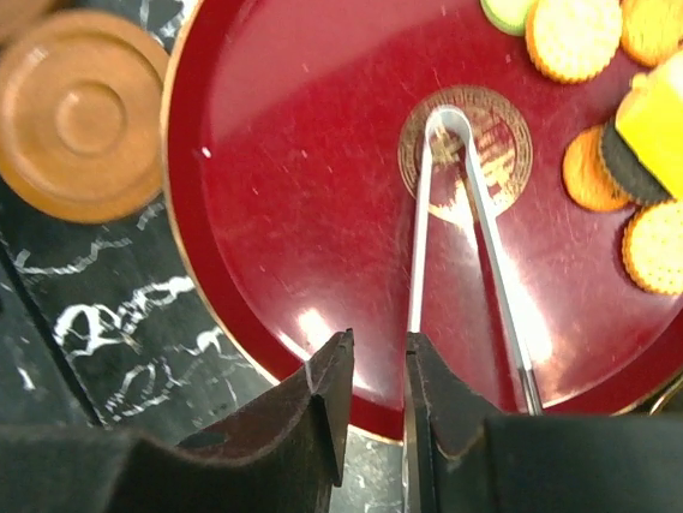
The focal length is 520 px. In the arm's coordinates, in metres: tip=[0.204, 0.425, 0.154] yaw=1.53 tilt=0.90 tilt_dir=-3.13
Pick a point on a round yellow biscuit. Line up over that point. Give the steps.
Round yellow biscuit: at (672, 234)
Spot straight below the gripper: (398, 321)
Gap right in the image ≈ 0.138 m
Gap up in the image ≈ 0.044 m
Image right, in the arm's axes = (cos(yaw), sin(yaw)) = (cos(1.53), sin(1.53)) = (0.041, 0.999)
Image up, in the arm's axes = (-sin(yaw), cos(yaw)) = (-0.999, 0.041)
Move = gap right × image right + gap up × image up = 0.138 × (0.041, 0.999) + 0.044 × (-0.999, 0.041) = (-0.038, 0.140) m
New position = tip + move = (0.204, 0.425) + (-0.038, 0.140) = (0.166, 0.565) m
Distance to move = √((-0.038)² + 0.140²) = 0.145 m
Lined up before moving (within 0.02 m)? 0.145 ≥ 0.02, so no
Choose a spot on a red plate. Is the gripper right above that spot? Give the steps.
Red plate: at (311, 72)
Spot straight below the gripper: (398, 321)
Gap right in the image ≈ -0.045 m
Gap up in the image ≈ 0.131 m
Image right, in the arm's axes = (cos(yaw), sin(yaw)) = (cos(1.53), sin(1.53)) = (0.041, 0.999)
Image up, in the arm's axes = (-sin(yaw), cos(yaw)) = (-0.999, 0.041)
Move = gap right × image right + gap up × image up = -0.045 × (0.041, 0.999) + 0.131 × (-0.999, 0.041) = (-0.133, -0.040) m
New position = tip + move = (0.204, 0.425) + (-0.133, -0.040) = (0.071, 0.385) m
Distance to move = √((-0.133)² + (-0.040)²) = 0.139 m
Lined up (within 0.02 m)? 0.139 ≥ 0.02, so no
